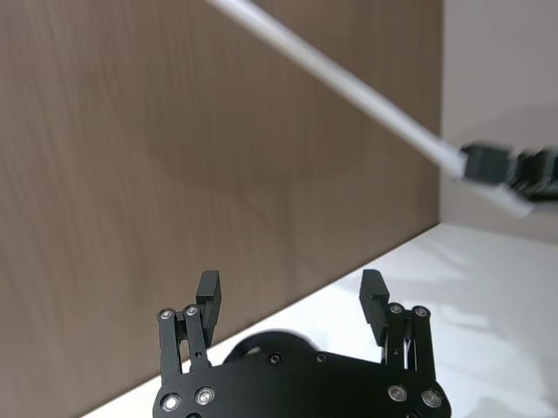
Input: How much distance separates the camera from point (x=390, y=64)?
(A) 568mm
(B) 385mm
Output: A
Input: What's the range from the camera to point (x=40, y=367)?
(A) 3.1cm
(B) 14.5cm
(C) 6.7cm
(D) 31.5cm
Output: D
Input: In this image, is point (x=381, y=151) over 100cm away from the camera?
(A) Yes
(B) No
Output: B
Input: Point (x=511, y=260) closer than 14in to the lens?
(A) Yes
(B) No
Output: B
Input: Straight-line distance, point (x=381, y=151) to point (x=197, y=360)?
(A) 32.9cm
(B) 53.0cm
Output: B
